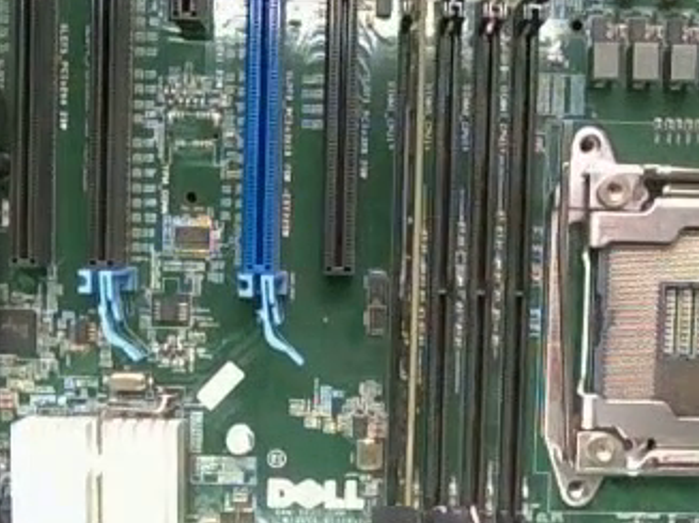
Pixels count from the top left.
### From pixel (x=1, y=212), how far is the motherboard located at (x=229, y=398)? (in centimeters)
8.0 centimeters

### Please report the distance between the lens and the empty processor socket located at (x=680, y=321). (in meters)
0.227 meters

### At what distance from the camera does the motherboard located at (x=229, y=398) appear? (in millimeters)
231 millimeters

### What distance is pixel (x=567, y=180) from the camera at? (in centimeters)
21.9 centimeters

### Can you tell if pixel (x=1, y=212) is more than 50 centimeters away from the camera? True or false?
False

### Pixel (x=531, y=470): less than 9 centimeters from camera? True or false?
False

